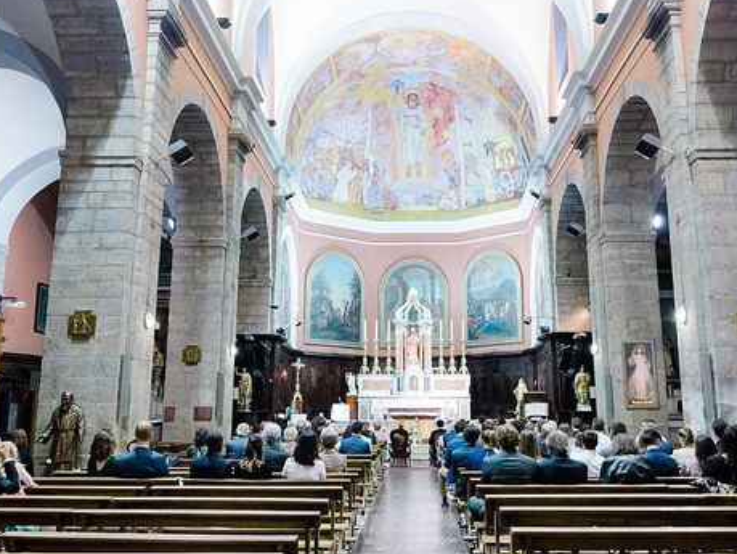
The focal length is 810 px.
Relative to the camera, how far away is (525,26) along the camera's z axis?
19814 millimetres

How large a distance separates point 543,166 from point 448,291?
7.97 meters

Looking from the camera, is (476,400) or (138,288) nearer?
(138,288)

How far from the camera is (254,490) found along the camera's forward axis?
18.9ft

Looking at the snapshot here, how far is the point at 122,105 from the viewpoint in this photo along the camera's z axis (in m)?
10.3

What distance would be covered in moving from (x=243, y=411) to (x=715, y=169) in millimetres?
11252

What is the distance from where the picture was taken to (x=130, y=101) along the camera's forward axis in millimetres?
10352

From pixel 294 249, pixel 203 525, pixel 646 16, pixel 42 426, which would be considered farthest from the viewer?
pixel 294 249

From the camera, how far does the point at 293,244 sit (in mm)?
25116

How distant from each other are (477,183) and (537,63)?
7670 mm

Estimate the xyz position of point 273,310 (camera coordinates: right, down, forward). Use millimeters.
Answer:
(-2349, 829, 20311)

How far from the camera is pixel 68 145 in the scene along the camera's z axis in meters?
10.3

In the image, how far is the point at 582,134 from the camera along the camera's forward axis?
15.4m

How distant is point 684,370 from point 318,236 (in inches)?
706

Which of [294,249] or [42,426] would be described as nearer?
[42,426]

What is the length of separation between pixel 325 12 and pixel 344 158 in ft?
24.5

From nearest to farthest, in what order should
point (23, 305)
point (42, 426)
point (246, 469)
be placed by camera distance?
point (246, 469)
point (42, 426)
point (23, 305)

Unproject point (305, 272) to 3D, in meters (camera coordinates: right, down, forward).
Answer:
(-2.03, -0.17, 26.43)

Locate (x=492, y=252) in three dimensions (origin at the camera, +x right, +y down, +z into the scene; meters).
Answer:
(4.15, -0.81, 27.08)

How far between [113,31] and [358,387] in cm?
1469

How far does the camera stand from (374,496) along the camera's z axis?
11897mm

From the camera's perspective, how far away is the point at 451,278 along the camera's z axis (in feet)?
91.1

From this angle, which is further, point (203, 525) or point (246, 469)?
point (246, 469)
